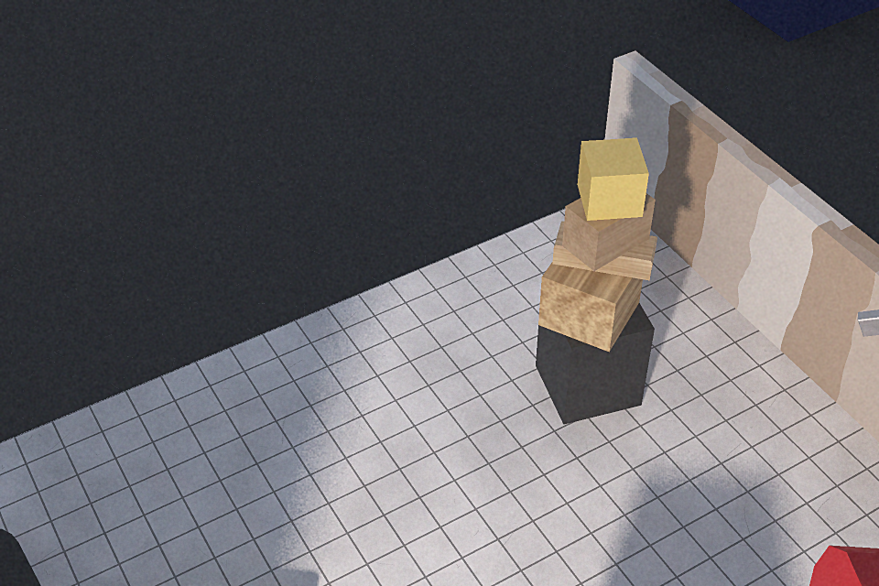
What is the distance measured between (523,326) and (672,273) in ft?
0.415

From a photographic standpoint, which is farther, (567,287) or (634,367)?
(634,367)

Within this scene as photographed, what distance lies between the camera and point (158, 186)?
230.9 cm

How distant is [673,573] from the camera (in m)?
0.724

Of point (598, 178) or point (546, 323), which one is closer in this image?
point (598, 178)

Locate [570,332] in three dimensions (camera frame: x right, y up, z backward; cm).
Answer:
(8.2, -2.5, -75.5)

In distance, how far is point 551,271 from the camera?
738mm

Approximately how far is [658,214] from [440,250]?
1265 millimetres

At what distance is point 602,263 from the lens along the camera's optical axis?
0.716 m

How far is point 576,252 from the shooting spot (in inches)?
28.38

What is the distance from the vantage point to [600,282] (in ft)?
2.399

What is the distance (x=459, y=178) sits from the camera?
2319 mm

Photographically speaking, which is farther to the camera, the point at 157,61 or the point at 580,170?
the point at 157,61

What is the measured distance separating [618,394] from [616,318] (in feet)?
0.275

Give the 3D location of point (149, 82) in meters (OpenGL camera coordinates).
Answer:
(-0.611, 0.443, -2.548)

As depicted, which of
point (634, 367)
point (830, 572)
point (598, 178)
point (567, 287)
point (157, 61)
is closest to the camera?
point (830, 572)

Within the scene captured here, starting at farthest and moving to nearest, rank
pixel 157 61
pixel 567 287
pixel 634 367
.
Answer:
pixel 157 61
pixel 634 367
pixel 567 287

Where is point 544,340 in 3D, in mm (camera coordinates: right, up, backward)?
(70, -31, -806)

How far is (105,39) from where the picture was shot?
266.4 centimetres

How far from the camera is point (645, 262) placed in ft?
2.366

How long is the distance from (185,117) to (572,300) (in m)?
1.863

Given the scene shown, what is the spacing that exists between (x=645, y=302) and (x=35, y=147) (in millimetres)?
1811

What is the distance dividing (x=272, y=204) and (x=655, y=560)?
5.362ft
